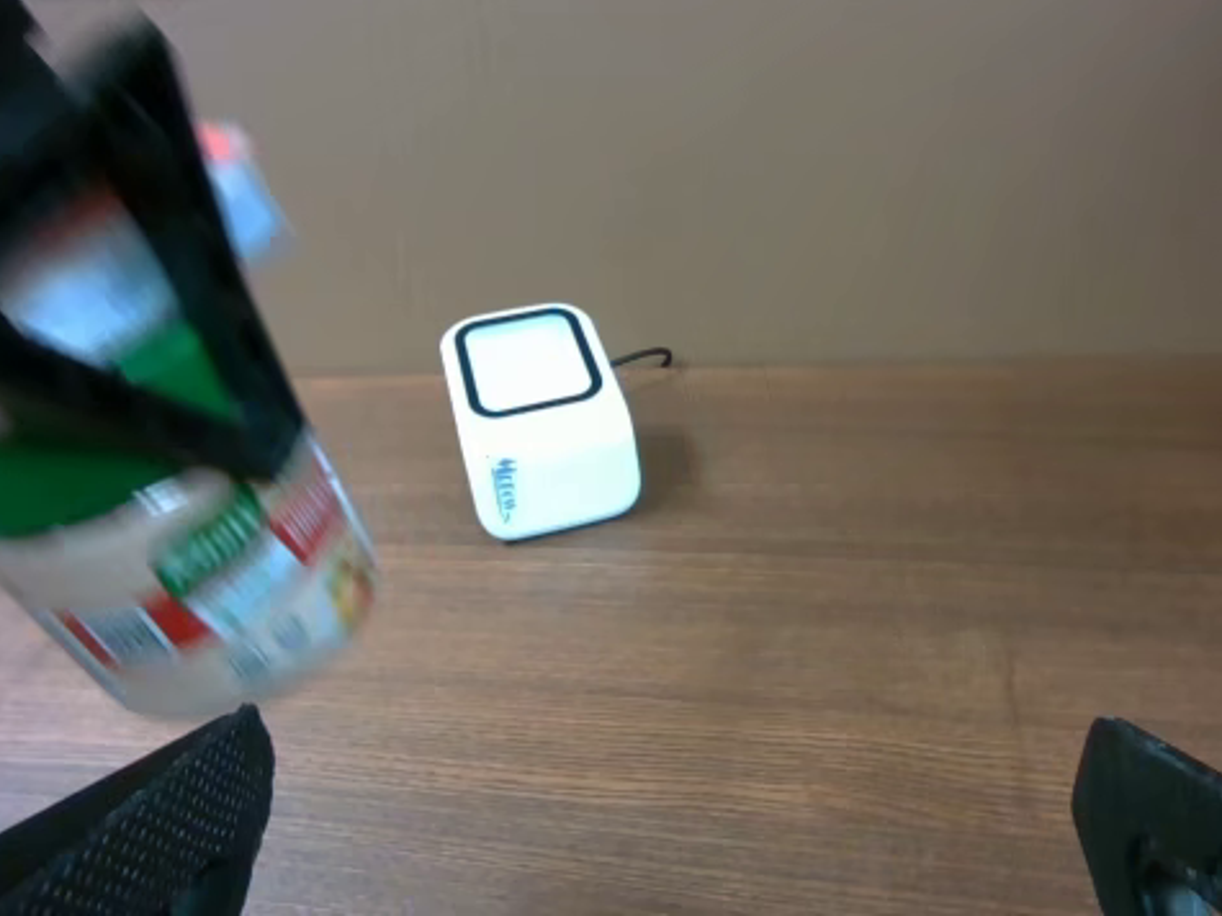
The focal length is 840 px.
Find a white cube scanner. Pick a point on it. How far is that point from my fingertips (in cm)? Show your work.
Where the fingertips would meet: at (672, 756), depth ≈ 9.5 cm
White cube scanner: at (541, 415), depth ≈ 43.2 cm
Forward = object depth - fingertip depth = 43.2 - 9.5 = 33.7 cm
Right of the fingertips ≈ -6.8 cm
Down from the fingertips ≈ -5.3 cm
Distance = sqrt(forward^2 + right^2 + down^2) = sqrt(33.7^2 + (-6.8)^2 + (-5.3)^2) = 34.8 cm
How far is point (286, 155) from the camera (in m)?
0.59
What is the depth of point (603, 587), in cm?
40.1
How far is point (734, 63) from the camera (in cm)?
52.0
